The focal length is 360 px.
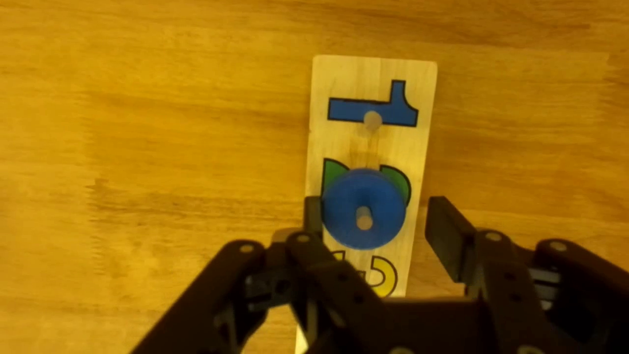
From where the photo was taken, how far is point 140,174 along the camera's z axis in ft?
0.608

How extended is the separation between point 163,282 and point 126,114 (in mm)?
93

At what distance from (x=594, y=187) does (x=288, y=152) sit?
0.145m

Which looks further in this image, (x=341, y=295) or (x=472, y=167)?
(x=472, y=167)

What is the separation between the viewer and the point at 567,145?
0.165 metres

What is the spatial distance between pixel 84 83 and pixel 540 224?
0.232 meters

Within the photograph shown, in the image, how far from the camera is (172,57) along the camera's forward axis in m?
0.168

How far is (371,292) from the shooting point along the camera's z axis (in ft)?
0.293

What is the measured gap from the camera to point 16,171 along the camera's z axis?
0.190 meters

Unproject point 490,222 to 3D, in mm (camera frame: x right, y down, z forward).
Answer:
(86, 22, 178)

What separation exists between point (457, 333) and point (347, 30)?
0.420 ft

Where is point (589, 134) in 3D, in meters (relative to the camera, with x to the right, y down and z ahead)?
(0.124, -0.020, 0.163)

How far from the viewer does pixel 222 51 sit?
0.545 ft

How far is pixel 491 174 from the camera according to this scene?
0.562 feet

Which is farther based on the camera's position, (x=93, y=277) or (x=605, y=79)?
(x=93, y=277)

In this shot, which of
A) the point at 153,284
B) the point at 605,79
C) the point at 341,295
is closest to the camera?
the point at 341,295

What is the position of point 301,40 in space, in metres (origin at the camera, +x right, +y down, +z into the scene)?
(-0.006, -0.062, 0.162)

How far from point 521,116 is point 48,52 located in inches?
8.78

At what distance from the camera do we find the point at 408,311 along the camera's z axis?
89 mm

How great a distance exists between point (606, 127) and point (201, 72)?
0.186 m

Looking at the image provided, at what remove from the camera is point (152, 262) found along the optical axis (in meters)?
0.199

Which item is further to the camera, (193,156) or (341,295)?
(193,156)

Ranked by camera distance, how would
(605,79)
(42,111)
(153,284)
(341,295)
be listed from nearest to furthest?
(341,295) < (605,79) < (42,111) < (153,284)
